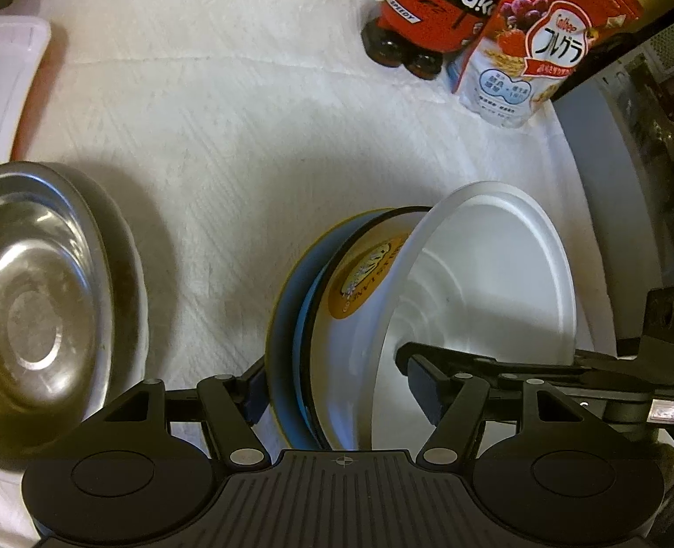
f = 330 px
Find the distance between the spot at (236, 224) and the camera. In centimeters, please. It's about 21 cm away.
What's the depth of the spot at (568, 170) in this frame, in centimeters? The camera is 32 cm from the spot at (568, 170).
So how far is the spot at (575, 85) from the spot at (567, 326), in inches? Straight line: 15 in.
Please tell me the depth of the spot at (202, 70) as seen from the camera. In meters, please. It's 0.22 m away.
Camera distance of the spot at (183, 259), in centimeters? 19 cm.
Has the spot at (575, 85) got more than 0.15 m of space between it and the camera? Yes.
